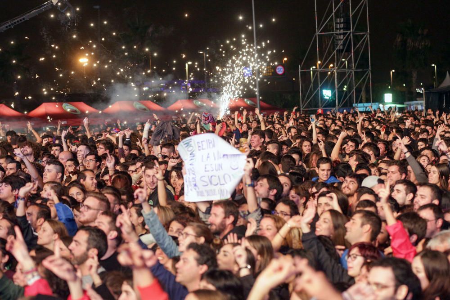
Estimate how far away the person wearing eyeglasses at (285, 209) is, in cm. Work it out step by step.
Endpoints: (278, 201), (298, 214)
Physical span ≈ 26.0 cm
Span in the image = √((298 − 278)² + (214 − 201)²) = 24 px
Focal length ≈ 600 px
Distance = focal length × physical span / span in the image = 600 × 26.0 / 24 = 650.0 cm
